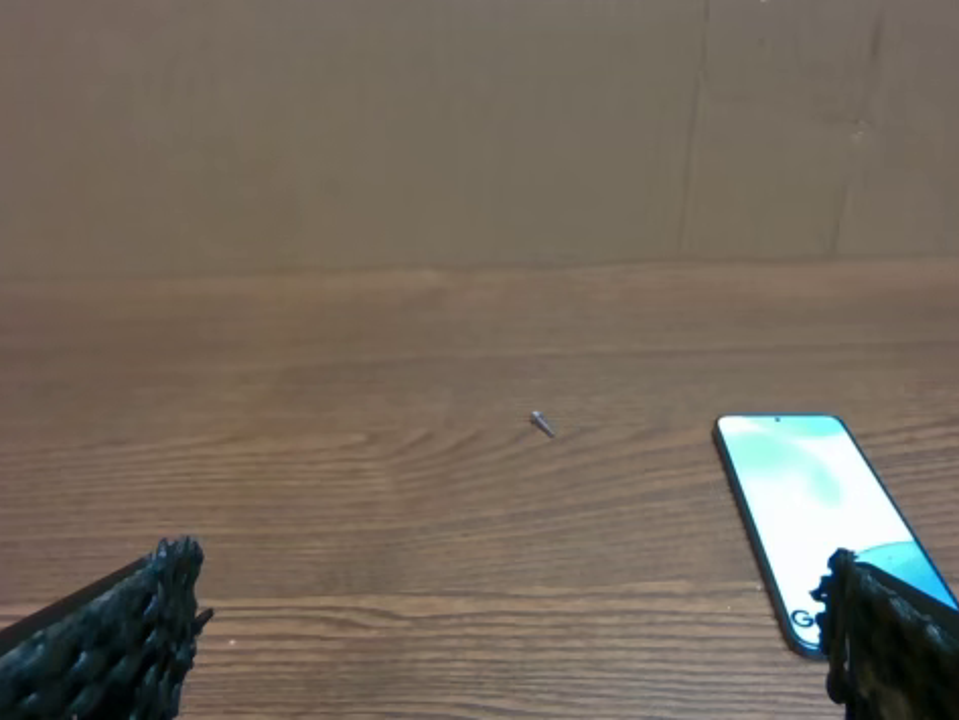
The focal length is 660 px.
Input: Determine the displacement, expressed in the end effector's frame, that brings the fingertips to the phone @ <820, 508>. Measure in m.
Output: right: 0.151m / down: 0.140m / forward: 0.190m
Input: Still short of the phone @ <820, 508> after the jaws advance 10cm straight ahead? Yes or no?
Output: yes
